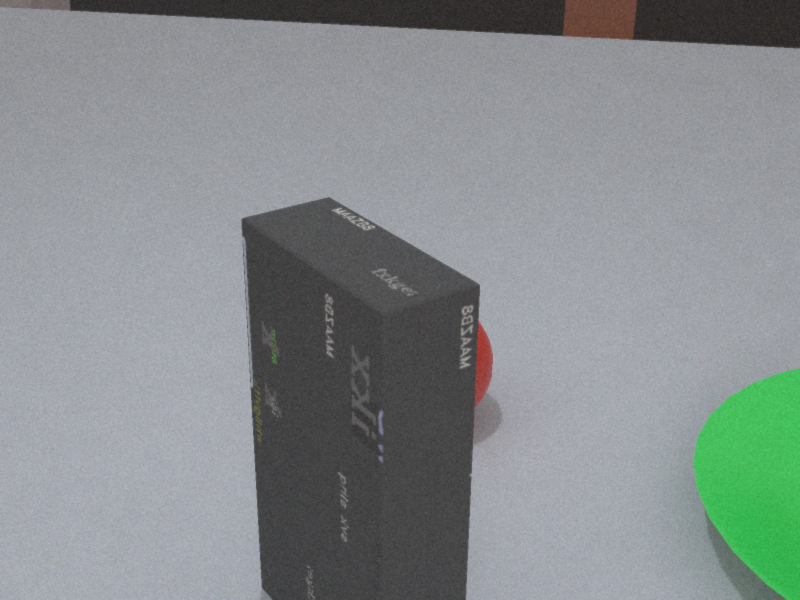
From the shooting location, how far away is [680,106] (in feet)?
3.644

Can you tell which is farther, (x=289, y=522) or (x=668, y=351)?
(x=668, y=351)

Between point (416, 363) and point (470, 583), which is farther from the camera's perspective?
point (470, 583)

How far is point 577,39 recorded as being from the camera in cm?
133.9

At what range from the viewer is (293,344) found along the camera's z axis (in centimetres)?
40.6

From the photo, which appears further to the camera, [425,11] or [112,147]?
[425,11]

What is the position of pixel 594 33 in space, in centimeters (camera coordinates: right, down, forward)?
(42.0, -57.6, 251.1)

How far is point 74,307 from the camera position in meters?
0.723

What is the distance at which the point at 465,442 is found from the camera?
394 mm

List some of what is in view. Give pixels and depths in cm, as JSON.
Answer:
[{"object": "box", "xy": [358, 408], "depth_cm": 37.9}]

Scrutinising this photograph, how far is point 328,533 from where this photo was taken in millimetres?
422

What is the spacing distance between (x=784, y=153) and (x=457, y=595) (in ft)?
2.257

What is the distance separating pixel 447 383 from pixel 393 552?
63 millimetres

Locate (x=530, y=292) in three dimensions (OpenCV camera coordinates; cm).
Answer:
(8.4, -0.5, 74.8)

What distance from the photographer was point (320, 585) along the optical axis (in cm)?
44.0

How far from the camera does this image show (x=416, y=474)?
386mm

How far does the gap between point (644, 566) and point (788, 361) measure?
0.217 metres

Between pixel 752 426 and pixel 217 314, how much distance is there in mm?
324
